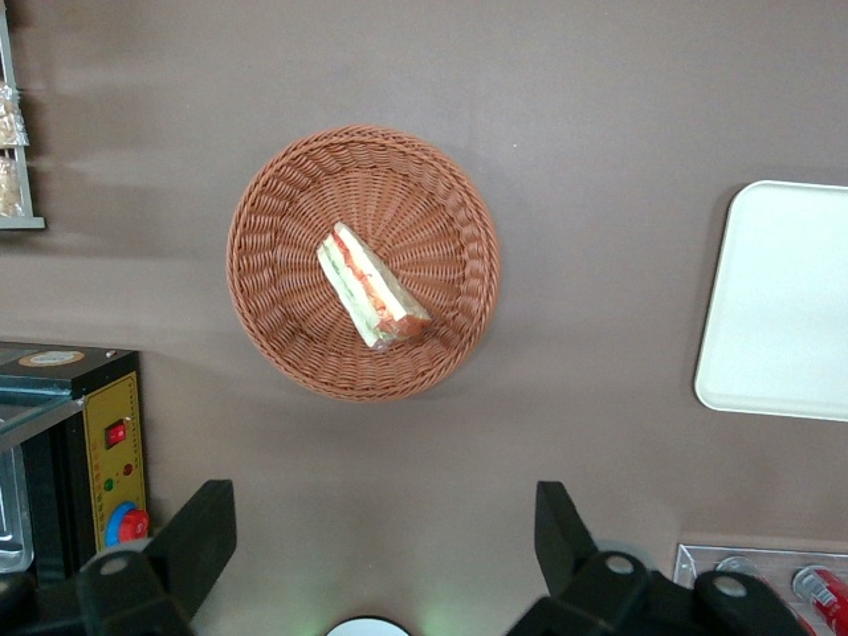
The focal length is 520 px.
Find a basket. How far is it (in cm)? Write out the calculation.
Pixel: (273, 199)
Opposite edges: (265, 165), (461, 361)
Size in pixels = sqrt((461 - 265)^2 + (361 - 165)^2) = 277 px
True size: about 29.2 cm
Depth = focal length * true size / size in pixels = 520 * 29.2 / 277 = 54.8 cm
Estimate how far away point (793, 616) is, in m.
0.090
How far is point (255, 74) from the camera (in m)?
0.561
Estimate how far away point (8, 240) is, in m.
0.614
